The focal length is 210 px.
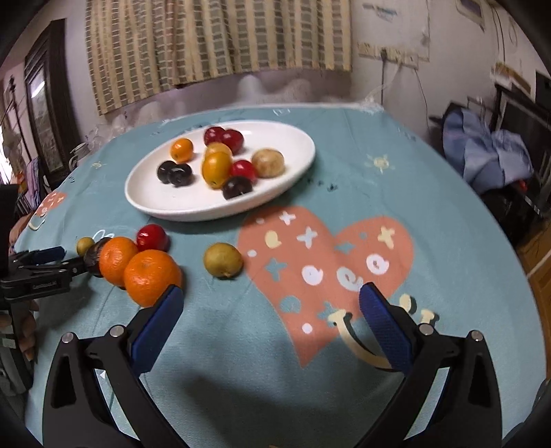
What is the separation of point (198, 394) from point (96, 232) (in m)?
0.240

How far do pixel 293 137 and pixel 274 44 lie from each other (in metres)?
0.755

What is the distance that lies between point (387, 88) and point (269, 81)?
60.7cm

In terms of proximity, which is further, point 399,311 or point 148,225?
point 148,225

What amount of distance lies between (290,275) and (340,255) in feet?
0.143

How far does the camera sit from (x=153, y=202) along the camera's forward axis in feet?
0.743

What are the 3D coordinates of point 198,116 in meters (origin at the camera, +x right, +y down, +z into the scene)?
(-0.215, -0.315, 0.528)

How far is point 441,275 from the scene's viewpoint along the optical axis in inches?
5.05

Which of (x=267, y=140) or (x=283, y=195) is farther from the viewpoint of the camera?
(x=267, y=140)

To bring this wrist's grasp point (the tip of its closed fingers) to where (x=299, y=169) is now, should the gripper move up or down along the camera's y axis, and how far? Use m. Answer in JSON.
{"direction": "up", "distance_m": 0.090}

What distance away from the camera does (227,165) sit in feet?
0.740

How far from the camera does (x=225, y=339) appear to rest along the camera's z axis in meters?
0.122

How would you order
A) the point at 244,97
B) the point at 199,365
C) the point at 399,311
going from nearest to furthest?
the point at 399,311 < the point at 199,365 < the point at 244,97

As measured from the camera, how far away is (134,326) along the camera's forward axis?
6.5 cm

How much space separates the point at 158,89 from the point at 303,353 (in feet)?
3.828

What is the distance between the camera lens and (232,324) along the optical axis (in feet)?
0.426

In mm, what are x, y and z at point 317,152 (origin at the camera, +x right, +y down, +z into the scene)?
(65, -105, 288)

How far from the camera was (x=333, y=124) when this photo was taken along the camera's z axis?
375 mm

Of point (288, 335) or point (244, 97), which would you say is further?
point (244, 97)

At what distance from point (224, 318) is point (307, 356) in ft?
0.203

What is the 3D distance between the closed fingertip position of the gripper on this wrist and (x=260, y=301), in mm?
22

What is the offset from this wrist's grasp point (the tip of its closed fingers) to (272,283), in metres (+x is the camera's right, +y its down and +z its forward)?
(-0.001, 0.006, 0.021)

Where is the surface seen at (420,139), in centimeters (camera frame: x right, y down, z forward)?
(31.3, -18.0, 33.7)

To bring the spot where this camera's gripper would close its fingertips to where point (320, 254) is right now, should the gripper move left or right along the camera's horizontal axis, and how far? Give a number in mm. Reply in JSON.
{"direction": "right", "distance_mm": 37}

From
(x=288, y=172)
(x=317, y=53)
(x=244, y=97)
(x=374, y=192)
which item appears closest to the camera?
(x=374, y=192)

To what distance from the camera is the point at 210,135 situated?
0.305 meters

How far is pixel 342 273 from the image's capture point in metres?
0.149
